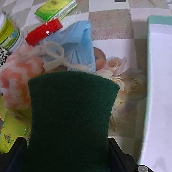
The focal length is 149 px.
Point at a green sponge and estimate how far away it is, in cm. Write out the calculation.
Pixel: (69, 122)
Edge pixels: (31, 129), (107, 136)
Size in pixels = √((107 − 31)² + (136 − 129)²) = 76 px
Physical size ≈ 5.6 cm
Depth = focal length × physical size / size in pixels = 149 × 5.6 / 76 = 11.0 cm
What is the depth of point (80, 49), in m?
0.148
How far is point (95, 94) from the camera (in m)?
0.102
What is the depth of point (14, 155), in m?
0.087
